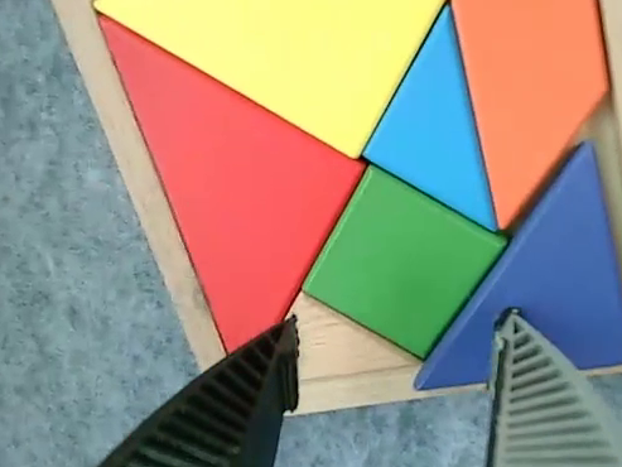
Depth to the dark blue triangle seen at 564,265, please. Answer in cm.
12.3
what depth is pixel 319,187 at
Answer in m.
0.131
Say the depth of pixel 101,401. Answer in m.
0.183
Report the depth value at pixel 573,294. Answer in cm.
12.5
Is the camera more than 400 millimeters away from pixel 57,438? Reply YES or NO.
NO
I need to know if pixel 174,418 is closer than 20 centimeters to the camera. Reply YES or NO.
YES
